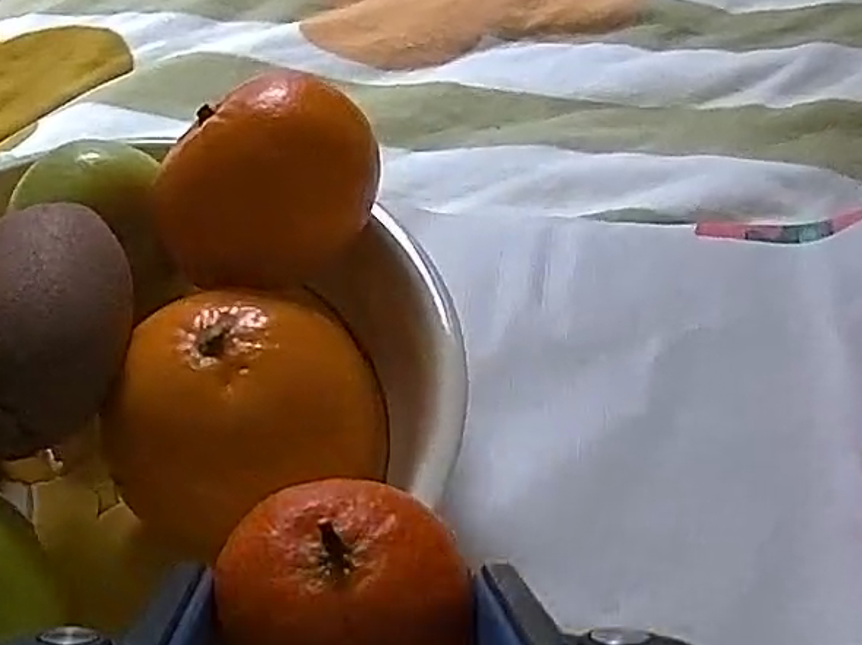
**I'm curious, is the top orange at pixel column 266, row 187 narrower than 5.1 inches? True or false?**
true

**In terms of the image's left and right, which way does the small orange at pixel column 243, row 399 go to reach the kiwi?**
left

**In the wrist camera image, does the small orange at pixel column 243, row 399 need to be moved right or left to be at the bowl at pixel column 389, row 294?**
right

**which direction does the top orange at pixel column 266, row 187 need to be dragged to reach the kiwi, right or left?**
left

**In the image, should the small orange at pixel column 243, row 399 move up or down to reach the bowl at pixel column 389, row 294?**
up

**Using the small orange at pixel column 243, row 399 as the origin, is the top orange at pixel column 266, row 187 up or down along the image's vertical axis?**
up

